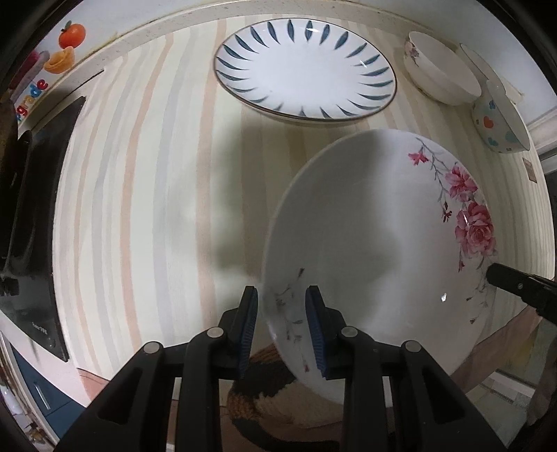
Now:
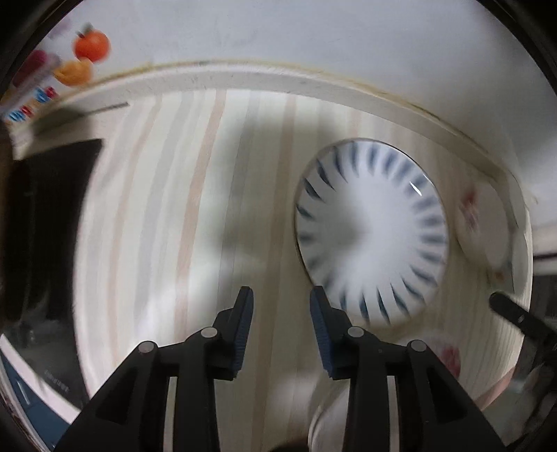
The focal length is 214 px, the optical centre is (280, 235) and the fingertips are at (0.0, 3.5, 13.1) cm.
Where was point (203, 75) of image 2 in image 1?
[153, 28]
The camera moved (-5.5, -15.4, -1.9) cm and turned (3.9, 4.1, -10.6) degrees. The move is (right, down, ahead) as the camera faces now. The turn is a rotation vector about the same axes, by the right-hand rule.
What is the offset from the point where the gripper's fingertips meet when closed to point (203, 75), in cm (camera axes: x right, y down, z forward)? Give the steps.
Match in image 1: (153, 28)
Lens distortion: too large to triangulate
Depth ~ 19.7 cm
Right of the camera ~ -9.6 cm
Down from the camera ~ -19.9 cm
Offset = (right, down, depth) - fingertips = (-9.6, -19.9, 19.7) - (0.0, 3.5, 13.1) = (-9.6, -23.4, 6.6) cm
Between the fingers? no
